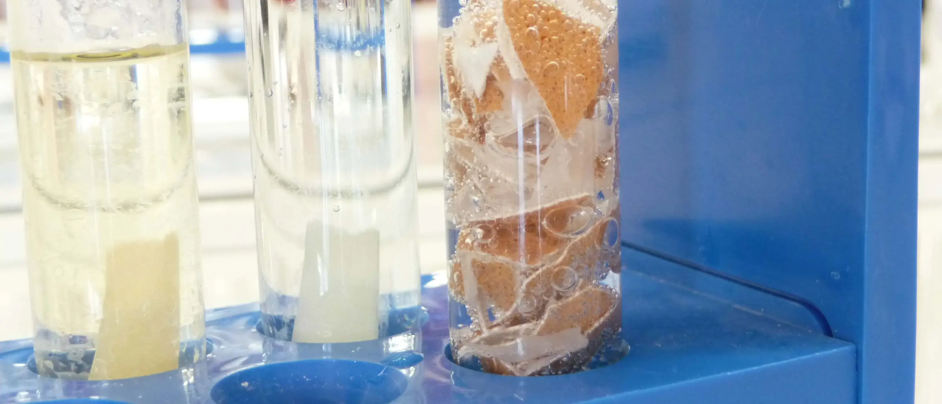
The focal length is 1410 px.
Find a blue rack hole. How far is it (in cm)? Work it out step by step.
Pixel: (90, 357)
Edges: (26, 366), (213, 347)
Size in pixels = √((213 − 26)² + (366 − 347)²) = 188 px
Physical size ≈ 1.8 cm
Depth = focal length × physical size / size in pixels = 1410 × 1.8 / 188 = 13.5 cm
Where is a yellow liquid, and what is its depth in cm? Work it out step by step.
Pixel: (108, 209)
Edges: (97, 54), (122, 376)
Size in pixels = √((122 − 97)² + (376 − 54)²) = 323 px
Physical size ≈ 3.0 cm
Depth = focal length × physical size / size in pixels = 1410 × 3.0 / 323 = 13.1 cm
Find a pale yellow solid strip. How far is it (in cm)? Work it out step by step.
Pixel: (139, 312)
Edges: (128, 376), (153, 240)
Size in pixels = √((153 − 128)² + (376 − 240)²) = 138 px
Physical size ≈ 1.3 cm
Depth = focal length × physical size / size in pixels = 1410 × 1.3 / 138 = 13.3 cm
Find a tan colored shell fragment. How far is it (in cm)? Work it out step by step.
Pixel: (532, 272)
Edges: (451, 291), (617, 215)
Size in pixels = √((617 − 451)² + (291 − 215)²) = 183 px
Physical size ≈ 1.7 cm
Depth = focal length × physical size / size in pixels = 1410 × 1.7 / 183 = 13.1 cm
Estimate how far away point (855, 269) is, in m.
0.13
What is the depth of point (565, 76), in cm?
12.6
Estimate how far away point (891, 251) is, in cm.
12.9
